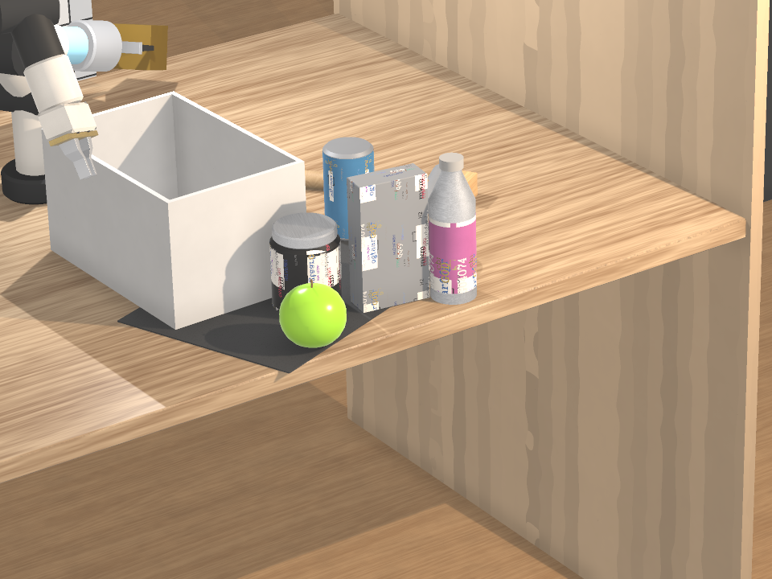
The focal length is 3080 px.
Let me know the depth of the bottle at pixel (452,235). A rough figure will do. 12ft.
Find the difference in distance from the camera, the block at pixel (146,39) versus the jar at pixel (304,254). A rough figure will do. 2ft.
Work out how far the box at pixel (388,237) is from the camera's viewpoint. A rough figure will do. 12ft.
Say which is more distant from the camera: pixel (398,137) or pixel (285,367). Pixel (398,137).
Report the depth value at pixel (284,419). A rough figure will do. 17ft.
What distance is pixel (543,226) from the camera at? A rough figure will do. 13ft.
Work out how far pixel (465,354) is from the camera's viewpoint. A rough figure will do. 15ft.
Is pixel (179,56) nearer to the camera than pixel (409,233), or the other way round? Pixel (409,233).
